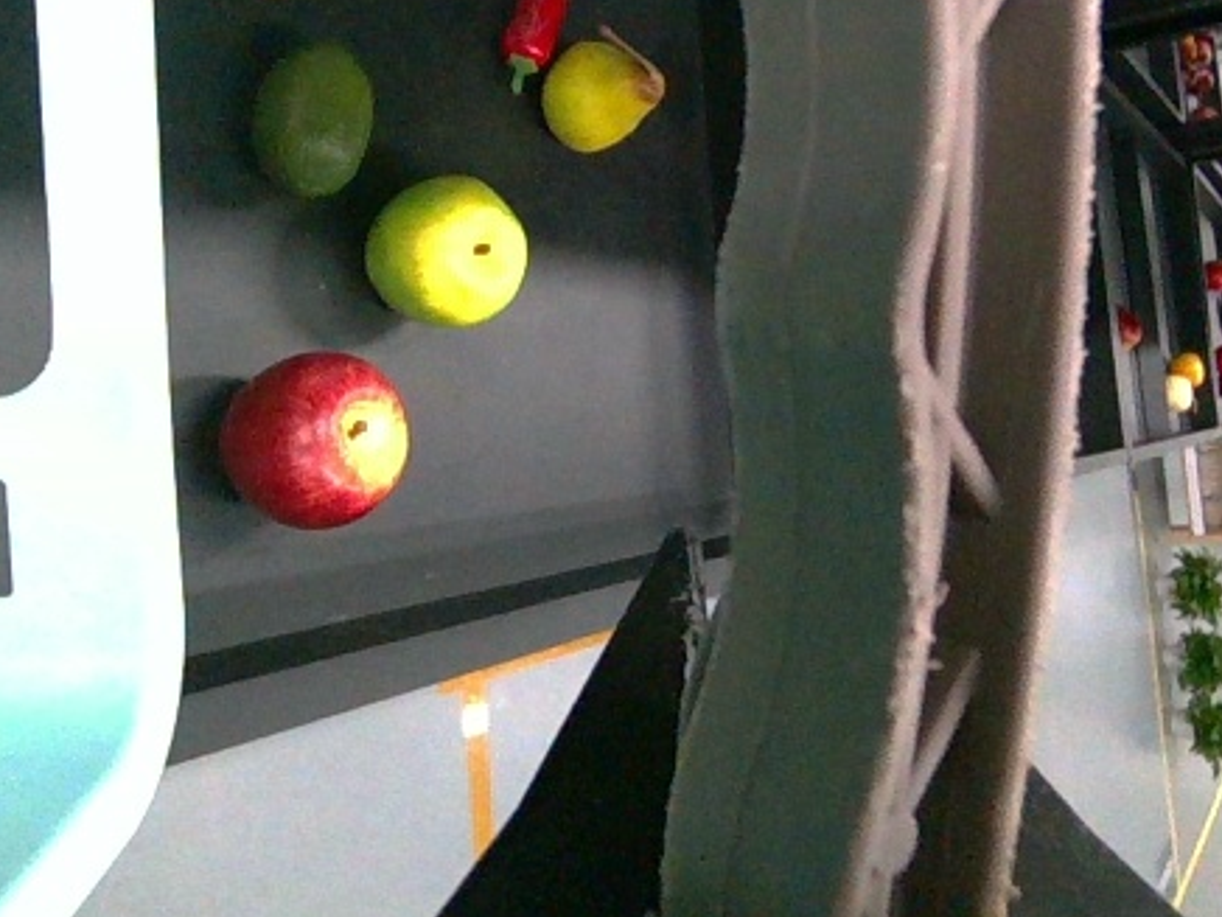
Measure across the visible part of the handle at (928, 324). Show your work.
Real size ≈ 2.2 cm
Edge pixels: (718, 313), (1079, 333)
Apparent size = √((1079 − 718)² + (333 − 313)²) = 362 px
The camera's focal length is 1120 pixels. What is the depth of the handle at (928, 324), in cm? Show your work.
Distance from the camera = focal length × real size / apparent size = 1120 × 2.2 / 362 = 6.8 cm
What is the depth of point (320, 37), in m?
0.575
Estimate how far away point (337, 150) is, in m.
0.531
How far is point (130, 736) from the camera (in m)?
0.209
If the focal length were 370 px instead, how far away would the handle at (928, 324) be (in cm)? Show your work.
Distance from the camera = focal length × real size / apparent size = 370 × 2.2 / 362 = 2.2 cm
